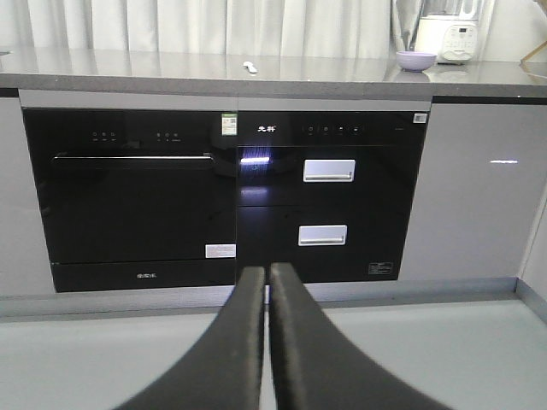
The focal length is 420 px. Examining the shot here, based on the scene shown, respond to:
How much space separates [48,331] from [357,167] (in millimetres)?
1127

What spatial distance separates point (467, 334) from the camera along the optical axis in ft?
4.757

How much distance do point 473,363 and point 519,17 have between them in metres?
1.430

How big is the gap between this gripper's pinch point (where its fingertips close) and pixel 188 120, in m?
1.135

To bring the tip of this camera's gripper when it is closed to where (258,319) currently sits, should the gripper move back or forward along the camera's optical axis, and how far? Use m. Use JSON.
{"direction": "back", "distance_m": 0.030}

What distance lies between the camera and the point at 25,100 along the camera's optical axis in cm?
113.0

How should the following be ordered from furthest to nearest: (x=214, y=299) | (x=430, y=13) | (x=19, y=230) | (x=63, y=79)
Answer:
(x=430, y=13), (x=214, y=299), (x=19, y=230), (x=63, y=79)

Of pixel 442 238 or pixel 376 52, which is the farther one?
pixel 376 52

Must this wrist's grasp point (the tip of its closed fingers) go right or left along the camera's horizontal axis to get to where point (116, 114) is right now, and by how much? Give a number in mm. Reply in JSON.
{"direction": "left", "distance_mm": 409}

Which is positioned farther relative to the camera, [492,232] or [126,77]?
[492,232]

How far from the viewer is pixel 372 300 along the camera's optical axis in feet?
5.153

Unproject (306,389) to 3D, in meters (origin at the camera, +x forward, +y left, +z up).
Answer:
(0.063, -0.006, -0.030)

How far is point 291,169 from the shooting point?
4.316 feet

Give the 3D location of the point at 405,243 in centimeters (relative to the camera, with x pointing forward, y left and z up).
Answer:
(148.1, -49.1, -19.6)

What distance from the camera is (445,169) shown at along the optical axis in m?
1.378

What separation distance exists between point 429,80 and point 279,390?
4.381 ft

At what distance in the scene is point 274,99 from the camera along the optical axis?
121.8 centimetres

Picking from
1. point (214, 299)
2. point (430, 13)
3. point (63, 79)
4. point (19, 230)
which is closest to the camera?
point (63, 79)

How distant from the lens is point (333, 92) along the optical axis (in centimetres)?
122.0

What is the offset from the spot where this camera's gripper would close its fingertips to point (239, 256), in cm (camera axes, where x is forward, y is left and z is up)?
(130.0, 8.2, -20.2)

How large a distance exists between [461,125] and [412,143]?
0.156m

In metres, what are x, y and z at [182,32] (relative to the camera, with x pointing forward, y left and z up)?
(1.715, 0.329, 0.624)

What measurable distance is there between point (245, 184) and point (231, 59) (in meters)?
0.541

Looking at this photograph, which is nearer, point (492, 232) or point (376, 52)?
point (492, 232)

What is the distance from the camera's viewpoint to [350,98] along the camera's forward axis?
49.03 inches

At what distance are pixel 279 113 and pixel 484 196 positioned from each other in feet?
2.503

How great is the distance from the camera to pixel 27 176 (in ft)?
3.966
